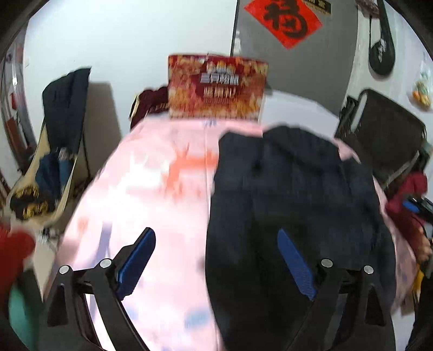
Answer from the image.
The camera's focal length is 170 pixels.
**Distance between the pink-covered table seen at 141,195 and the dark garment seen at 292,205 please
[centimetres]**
32 cm

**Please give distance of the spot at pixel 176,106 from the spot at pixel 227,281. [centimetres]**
63 cm

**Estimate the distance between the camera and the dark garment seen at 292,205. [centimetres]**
30 cm

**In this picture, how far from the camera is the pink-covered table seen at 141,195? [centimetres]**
34 cm

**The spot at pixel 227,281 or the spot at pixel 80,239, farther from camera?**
the spot at pixel 80,239

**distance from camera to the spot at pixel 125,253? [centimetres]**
7 cm

